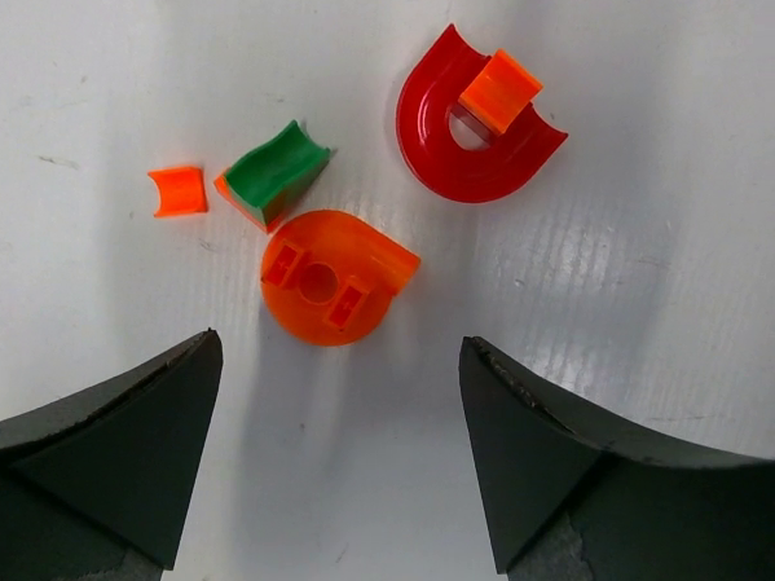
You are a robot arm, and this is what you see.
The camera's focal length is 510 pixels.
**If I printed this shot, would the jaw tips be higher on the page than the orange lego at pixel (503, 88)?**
no

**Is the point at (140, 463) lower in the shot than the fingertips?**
yes

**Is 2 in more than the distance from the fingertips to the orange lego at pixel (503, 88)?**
no

